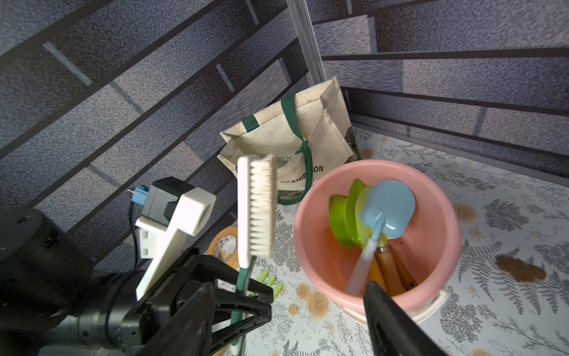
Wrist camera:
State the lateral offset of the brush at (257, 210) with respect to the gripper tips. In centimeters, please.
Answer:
It comes to 2.6 centimeters left.
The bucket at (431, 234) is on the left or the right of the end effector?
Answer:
Right, I think.
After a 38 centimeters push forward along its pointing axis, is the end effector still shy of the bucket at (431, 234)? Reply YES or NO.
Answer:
NO.
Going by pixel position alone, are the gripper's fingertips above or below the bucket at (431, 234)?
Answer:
In the picture, the gripper's fingertips are below the bucket at (431, 234).
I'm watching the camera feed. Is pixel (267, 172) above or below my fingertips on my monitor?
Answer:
Pixel (267, 172) appears above the fingertips in the picture.
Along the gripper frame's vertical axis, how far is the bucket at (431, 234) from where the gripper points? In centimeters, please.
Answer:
Go 10.9 centimeters down.
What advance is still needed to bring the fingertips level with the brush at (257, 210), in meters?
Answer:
Approx. 0.074 meters.
